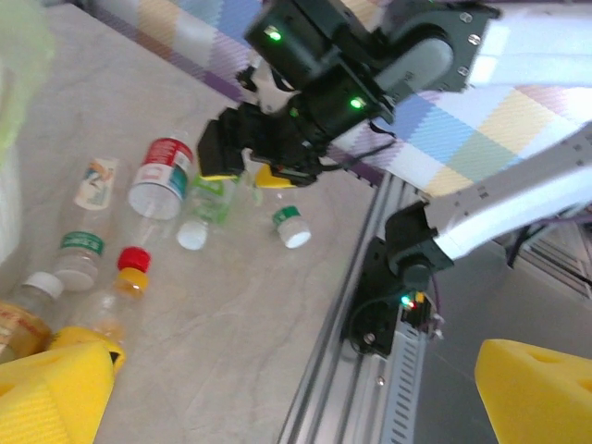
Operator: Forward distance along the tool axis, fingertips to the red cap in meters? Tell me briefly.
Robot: Something like 0.25 m.
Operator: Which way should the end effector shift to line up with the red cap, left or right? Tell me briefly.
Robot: My answer: left.
